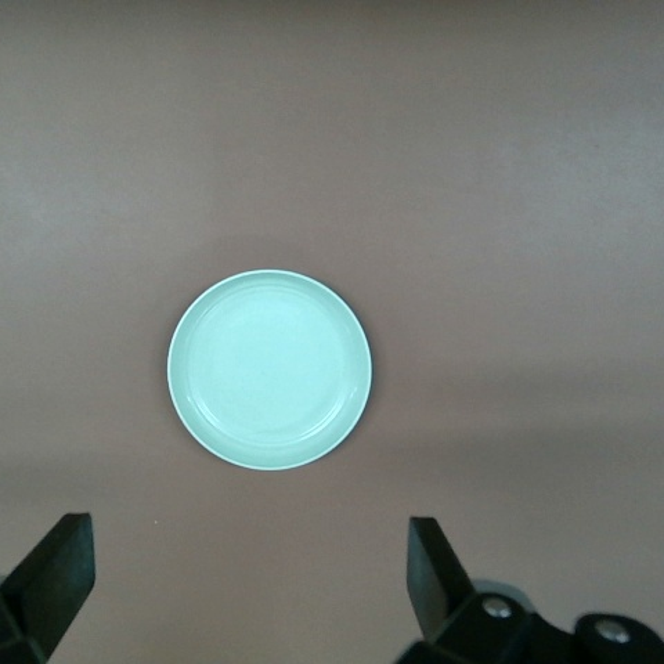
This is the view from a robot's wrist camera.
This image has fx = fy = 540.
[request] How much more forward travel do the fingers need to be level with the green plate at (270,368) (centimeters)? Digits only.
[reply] 37.8
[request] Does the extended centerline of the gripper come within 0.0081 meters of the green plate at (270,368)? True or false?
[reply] false
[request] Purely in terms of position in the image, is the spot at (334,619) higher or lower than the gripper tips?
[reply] lower
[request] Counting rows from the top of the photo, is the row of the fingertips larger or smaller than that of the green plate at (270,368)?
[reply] larger
